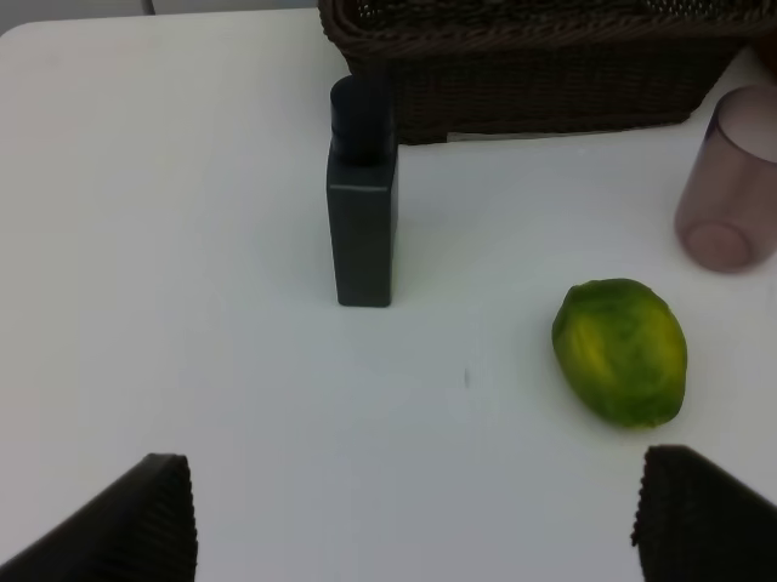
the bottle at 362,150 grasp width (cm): 3.4
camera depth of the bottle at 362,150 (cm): 35.8
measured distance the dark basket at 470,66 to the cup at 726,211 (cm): 18.1
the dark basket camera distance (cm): 48.1
